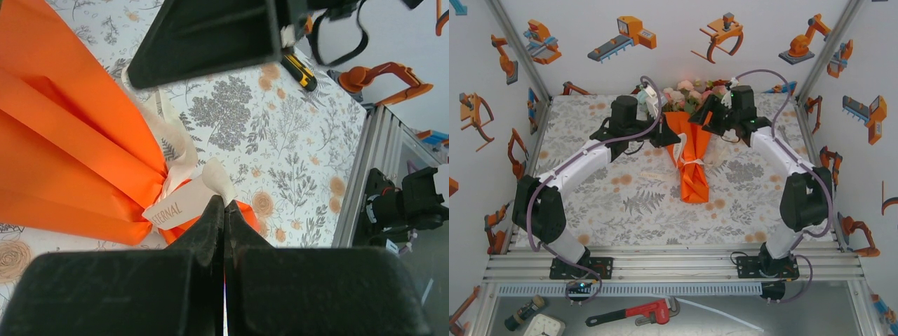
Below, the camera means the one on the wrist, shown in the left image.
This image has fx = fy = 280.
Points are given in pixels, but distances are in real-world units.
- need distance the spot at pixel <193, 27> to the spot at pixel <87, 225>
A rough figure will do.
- ~22 centimeters
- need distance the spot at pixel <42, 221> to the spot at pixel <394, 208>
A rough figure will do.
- ~52 centimeters
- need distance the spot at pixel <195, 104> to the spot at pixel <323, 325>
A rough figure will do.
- ~43 centimeters
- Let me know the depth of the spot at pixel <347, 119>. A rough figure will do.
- ~61 centimeters
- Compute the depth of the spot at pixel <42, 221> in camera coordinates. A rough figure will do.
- ~26 centimeters
